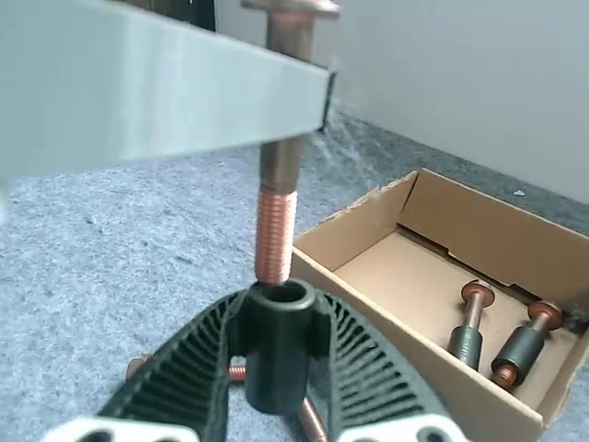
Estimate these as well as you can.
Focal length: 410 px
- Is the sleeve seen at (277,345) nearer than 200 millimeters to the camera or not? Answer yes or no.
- yes
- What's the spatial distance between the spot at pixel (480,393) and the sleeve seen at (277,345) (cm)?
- ~11.7 centimeters
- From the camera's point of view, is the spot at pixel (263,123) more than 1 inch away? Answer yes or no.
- yes
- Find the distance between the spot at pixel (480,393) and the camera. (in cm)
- ~17.9 centimeters
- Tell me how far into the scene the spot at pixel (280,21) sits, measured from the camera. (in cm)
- ~7.8 centimeters
